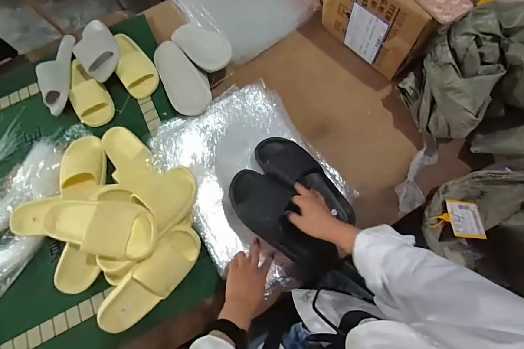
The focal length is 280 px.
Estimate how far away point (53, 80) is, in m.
0.776
